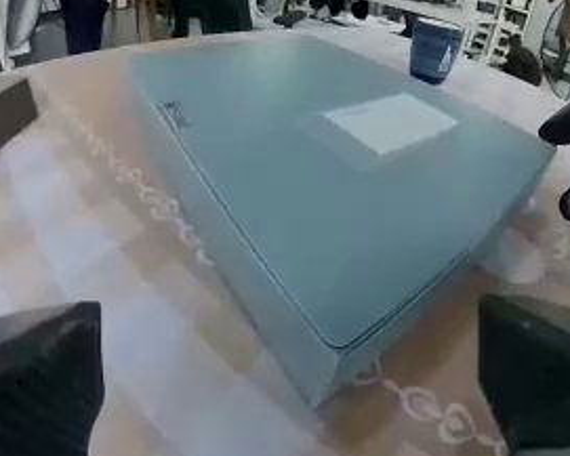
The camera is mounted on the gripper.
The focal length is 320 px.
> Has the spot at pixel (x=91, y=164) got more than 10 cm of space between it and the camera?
yes
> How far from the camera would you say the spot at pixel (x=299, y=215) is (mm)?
131 mm or so.
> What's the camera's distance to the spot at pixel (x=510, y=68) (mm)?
I'd say 3106 mm.
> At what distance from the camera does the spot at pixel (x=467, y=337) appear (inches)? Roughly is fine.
About 6 in.
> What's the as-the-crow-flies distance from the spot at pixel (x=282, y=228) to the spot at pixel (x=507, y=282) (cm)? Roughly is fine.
Approximately 16 cm.
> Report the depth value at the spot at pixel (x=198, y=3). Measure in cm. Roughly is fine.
100 cm or so.
